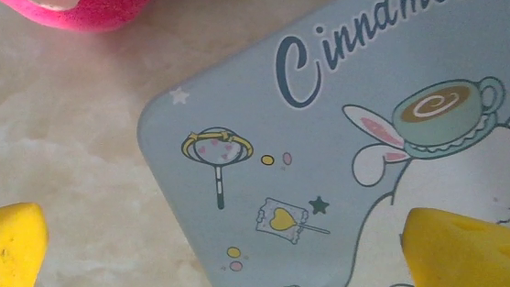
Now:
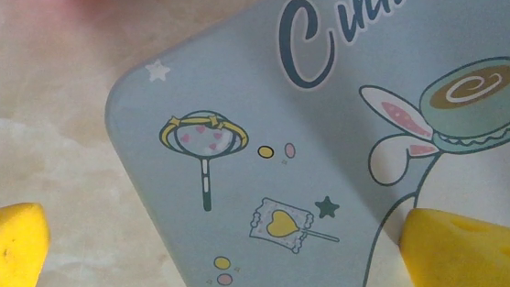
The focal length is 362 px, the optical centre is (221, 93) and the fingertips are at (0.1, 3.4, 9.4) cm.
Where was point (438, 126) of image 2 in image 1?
[408, 137]
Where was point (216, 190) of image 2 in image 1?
[228, 191]
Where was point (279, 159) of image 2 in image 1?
[279, 165]
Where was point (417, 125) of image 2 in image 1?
[390, 136]
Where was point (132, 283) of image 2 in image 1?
out of view
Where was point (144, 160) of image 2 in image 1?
[169, 167]
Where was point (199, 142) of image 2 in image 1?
[213, 153]
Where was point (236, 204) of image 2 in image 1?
[244, 203]
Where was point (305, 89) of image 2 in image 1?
[298, 108]
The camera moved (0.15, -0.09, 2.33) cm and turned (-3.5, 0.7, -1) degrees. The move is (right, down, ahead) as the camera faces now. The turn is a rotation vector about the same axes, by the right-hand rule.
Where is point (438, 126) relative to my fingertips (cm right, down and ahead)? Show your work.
Match in image 1: (408, 137)
Lens distortion: small
Corrected for the turn = (408, 137) rotated by (3.5, -0.7, 1) degrees = (401, 118)
Shift in x = 401 - 438 = -37 px
Pixels from centre = 401 - 221 = 180 px
Depth = (focal length × move right - pixels from centre × move ahead) / shift = (362 × 0.15 - 180 × 2.33) / (-37) = (54.3 - 419.4) / (-37) = -365.1 / (-37) = 9.9 cm
Right of the camera = (x - centre x) × depth / focal length = (438 - 221) × 9.9 / 362 = 5.9 cm
Down from the camera = (y - centre y) × depth / focal length = (126 - 93) × 9.9 / 362 = 0.9 cm
Offset = (right, down, depth) - fingertips = (5.9, 0.9, 9.9) - (0.1, 3.4, 9.4) = (5.8, -2.5, 0.5) cm
Between the fingers? no
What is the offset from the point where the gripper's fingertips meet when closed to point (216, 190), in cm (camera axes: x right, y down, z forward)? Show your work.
Match in image 1: (228, 191)
Lens distortion: small
Corrected for the turn = (228, 191) rotated by (3.5, -0.7, 1) degrees = (222, 168)
Shift in y = 168 - 190 = -22 px
Pixels from centre = 168 - 93 = 75 px
Depth = (focal length × move down - pixels from centre × move ahead) / shift = (362 × (-0.09) - 75 × 2.33) / (-22) = (-32.58 - 174.75) / (-22) = -207.33 / (-22) = 9.4 cm
Right of the camera = (x - centre x) × depth / focal length = (216 - 221) × 9.4 / 362 = -0.1 cm
Down from the camera = (y - centre y) × depth / focal length = (190 - 93) × 9.4 / 362 = 2.5 cm
Offset = (right, down, depth) - fingertips = (-0.1, 2.5, 9.4) - (0.1, 3.4, 9.4) = (-0.2, -0.9, 0.0) cm
Between the fingers? yes
